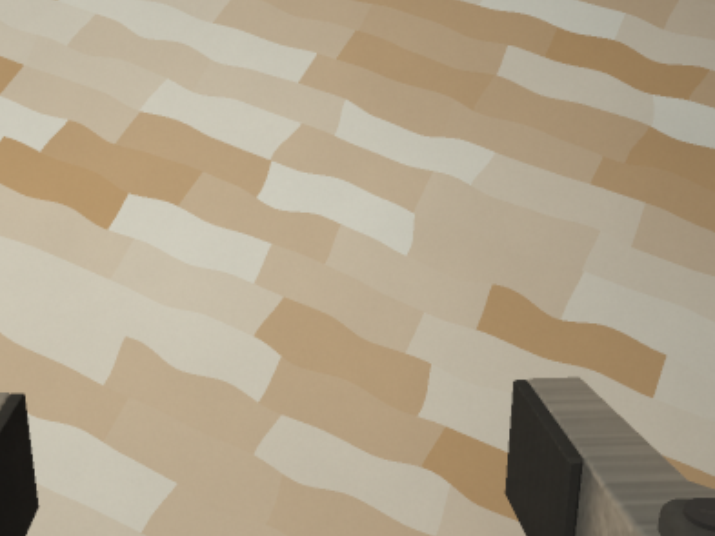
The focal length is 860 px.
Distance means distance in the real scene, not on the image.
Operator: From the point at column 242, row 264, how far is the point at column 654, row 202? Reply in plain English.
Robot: About 118 millimeters.
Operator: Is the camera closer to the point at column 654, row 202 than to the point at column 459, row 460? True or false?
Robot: False.
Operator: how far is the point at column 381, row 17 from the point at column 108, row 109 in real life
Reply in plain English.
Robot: Estimated: 94 millimeters.
